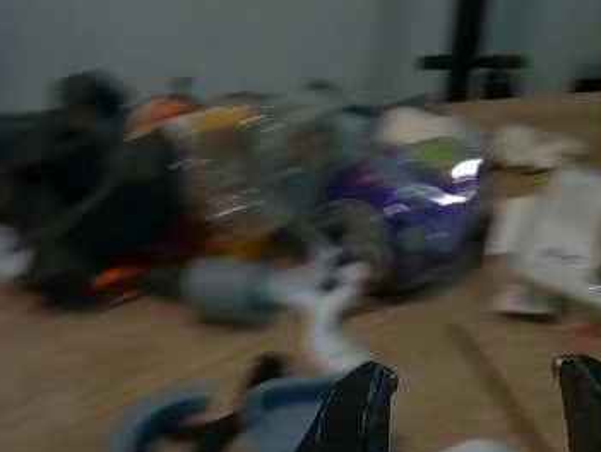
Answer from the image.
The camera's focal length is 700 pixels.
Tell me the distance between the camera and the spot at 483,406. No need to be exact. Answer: About 11 inches from the camera.
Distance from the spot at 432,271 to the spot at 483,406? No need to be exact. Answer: Approximately 3 inches.
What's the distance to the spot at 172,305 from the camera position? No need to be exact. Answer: Somewhere near 13 inches.
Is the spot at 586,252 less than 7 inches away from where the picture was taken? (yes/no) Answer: no
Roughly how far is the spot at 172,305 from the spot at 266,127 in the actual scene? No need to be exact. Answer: roughly 4 inches
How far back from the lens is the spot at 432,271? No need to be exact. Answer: Its depth is about 14 inches.
